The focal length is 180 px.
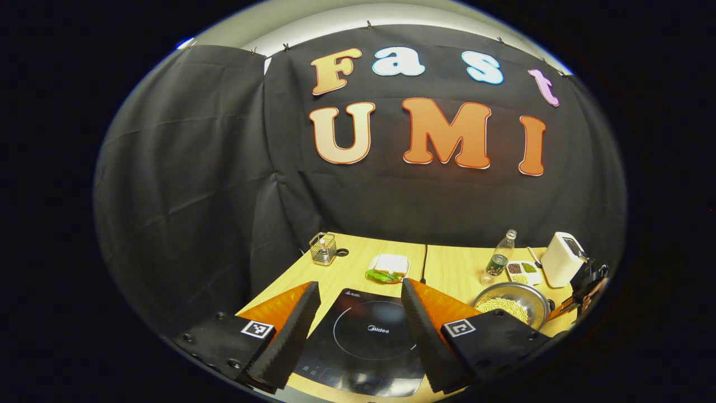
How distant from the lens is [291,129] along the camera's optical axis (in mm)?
787

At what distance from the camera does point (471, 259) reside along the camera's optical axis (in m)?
0.596

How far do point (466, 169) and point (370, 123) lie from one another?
16.88 inches

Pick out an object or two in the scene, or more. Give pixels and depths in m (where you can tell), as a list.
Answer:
- wire basket [323,248]
- pot [536,300]
- cooktop [369,336]: 0.288 m
- sandwich plate [389,266]: 0.555 m

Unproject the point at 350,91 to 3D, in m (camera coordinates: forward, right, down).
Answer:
(0.612, -0.031, -0.538)

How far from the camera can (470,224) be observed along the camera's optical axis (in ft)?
2.201

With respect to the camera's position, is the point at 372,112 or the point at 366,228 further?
the point at 366,228

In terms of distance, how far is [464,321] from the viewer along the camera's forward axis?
2.40 inches

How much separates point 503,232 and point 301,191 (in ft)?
3.422

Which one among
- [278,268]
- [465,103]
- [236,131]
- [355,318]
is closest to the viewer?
[355,318]

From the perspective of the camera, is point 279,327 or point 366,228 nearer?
point 279,327

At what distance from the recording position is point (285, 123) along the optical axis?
772 millimetres

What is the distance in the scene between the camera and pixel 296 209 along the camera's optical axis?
3.051ft

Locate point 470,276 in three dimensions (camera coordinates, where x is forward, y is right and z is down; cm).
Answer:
(49.9, 40.5, 29.5)

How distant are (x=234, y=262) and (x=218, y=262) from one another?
8.3cm

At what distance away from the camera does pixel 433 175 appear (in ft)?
2.108

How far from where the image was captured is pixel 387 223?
830mm

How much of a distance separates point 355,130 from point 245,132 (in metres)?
0.528
